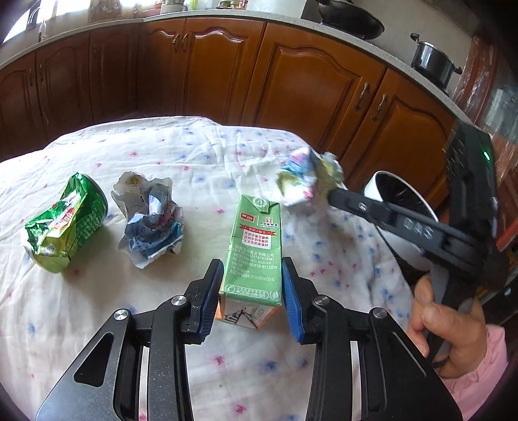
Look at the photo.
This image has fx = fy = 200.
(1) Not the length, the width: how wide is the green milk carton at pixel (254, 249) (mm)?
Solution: About 30 mm, judging by the image.
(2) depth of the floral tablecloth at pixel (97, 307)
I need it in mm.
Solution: It's about 107 mm away.
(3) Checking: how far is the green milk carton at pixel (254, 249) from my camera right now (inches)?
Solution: The camera is 4.6 in from the green milk carton at pixel (254, 249).
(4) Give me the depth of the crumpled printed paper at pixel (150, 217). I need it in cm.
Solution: 13.1 cm, roughly.
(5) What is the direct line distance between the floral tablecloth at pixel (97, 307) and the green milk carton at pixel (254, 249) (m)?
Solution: About 0.130 m apart.
